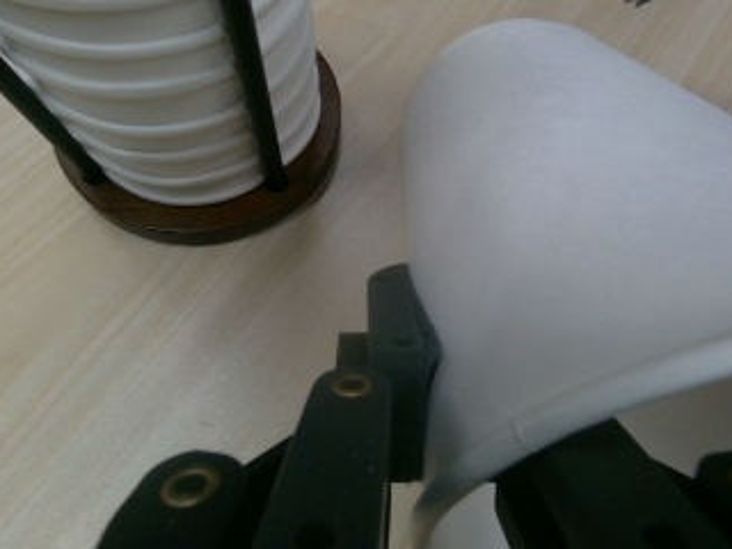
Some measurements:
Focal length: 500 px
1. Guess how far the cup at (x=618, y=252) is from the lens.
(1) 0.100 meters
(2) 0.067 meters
2
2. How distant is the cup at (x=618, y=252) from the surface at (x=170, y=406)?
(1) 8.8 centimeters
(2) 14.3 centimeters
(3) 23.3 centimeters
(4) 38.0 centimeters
2
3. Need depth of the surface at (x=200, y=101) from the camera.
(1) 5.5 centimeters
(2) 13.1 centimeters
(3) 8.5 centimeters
2
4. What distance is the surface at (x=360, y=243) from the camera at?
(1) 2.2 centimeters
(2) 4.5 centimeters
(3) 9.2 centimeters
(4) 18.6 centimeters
4
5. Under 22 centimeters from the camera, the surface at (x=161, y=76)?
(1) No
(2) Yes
2
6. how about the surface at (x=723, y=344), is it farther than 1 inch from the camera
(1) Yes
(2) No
1
